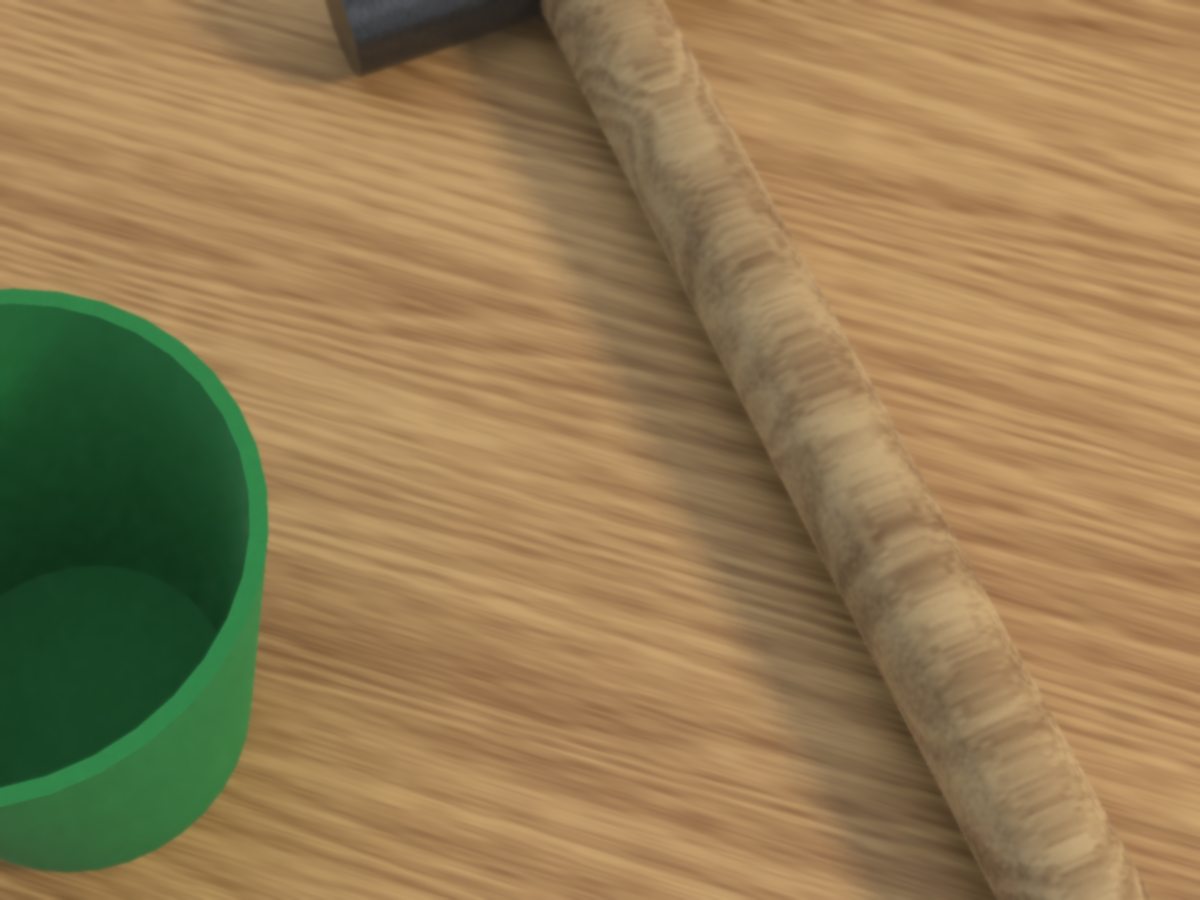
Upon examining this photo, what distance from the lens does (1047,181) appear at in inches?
18.46

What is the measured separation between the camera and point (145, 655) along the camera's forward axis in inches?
16.21

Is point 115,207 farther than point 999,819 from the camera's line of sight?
Yes

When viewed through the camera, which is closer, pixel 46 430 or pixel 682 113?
pixel 46 430

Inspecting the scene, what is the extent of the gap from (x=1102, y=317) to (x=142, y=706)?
0.214m

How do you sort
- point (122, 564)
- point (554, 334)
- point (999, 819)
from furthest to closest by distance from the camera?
point (554, 334)
point (122, 564)
point (999, 819)

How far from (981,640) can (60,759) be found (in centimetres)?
17.4

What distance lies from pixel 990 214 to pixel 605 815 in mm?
160

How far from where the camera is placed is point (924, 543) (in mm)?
401

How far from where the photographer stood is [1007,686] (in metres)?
0.389

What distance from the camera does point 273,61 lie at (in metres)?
0.480

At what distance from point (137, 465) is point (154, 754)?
7.3 centimetres

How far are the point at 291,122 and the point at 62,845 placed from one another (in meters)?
0.180

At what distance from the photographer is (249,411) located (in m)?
0.440

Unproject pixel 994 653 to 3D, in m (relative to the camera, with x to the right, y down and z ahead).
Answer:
(0.073, 0.038, 0.393)

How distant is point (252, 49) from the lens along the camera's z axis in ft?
1.581

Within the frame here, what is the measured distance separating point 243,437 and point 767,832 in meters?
0.129

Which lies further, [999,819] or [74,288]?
[74,288]

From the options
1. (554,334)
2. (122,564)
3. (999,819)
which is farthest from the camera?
(554,334)

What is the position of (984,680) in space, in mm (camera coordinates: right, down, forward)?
(70, 42, 389)

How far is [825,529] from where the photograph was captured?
0.409 metres

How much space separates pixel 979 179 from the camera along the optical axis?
18.46 inches

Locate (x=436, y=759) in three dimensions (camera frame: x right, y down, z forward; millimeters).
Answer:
(-31, 59, 407)
